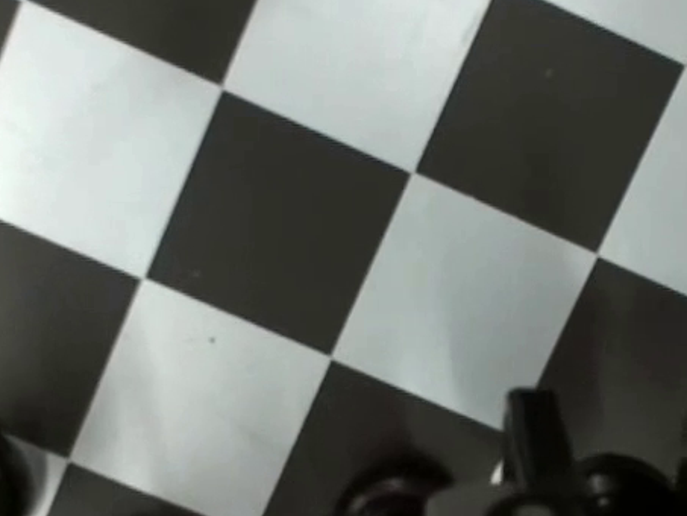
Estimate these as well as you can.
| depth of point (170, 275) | 22 centimetres |
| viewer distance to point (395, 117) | 21 centimetres |
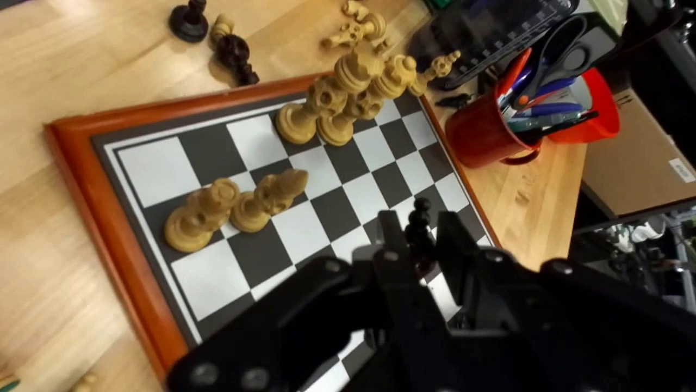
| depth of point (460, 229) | 15 centimetres |
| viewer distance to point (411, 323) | 9 centimetres |
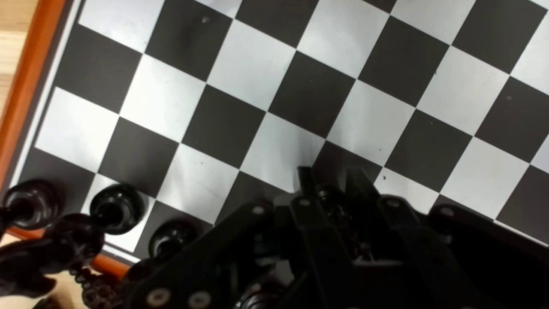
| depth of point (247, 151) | 19 centimetres |
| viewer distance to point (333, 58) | 18 centimetres |
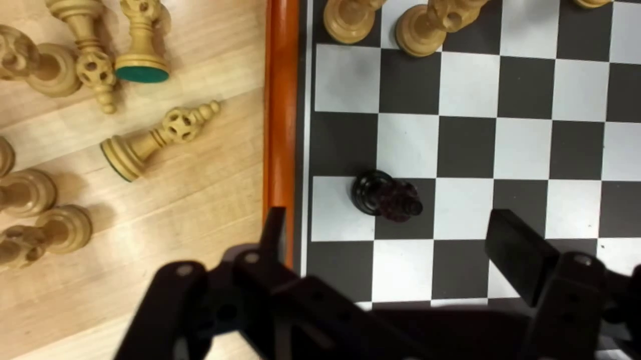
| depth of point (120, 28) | 22 centimetres |
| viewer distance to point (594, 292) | 9 centimetres |
